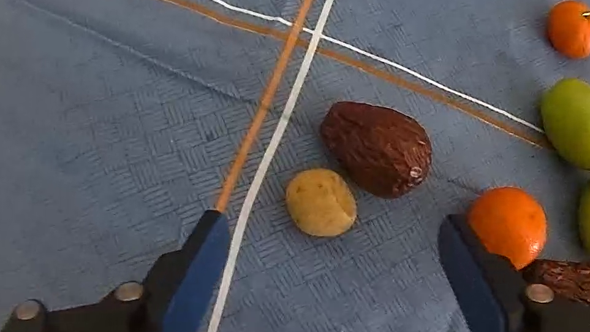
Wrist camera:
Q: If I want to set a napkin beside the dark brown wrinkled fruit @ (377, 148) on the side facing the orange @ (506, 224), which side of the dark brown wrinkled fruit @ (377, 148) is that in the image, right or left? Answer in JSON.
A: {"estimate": "right"}
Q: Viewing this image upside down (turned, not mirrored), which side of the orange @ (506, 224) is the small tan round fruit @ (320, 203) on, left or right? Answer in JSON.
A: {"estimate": "right"}
